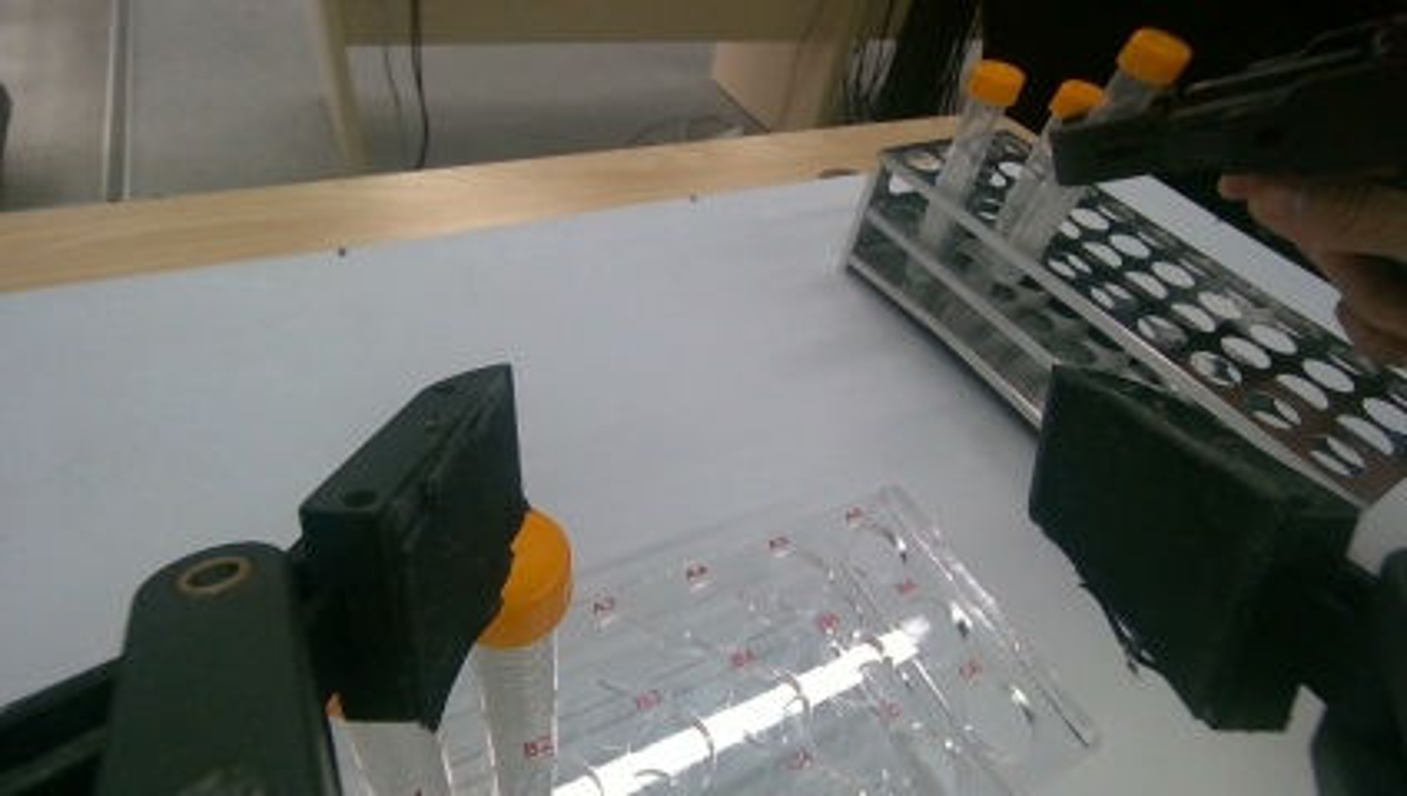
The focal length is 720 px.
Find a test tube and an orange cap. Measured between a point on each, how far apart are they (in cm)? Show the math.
Test tube: pixel (516, 651), depth ≈ 11.6 cm
Orange cap: pixel (539, 578), depth ≈ 11.2 cm
Gap across the image ≈ 1.4 cm
Depth gap = 11.6 − 11.2 = 0.4 cm
Straight-line distance = √(gap across the image² + depth gap²) = √(1.4² + 0.4²) = 1.5 cm
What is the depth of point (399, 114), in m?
1.790
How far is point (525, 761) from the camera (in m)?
0.141
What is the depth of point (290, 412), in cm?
27.8
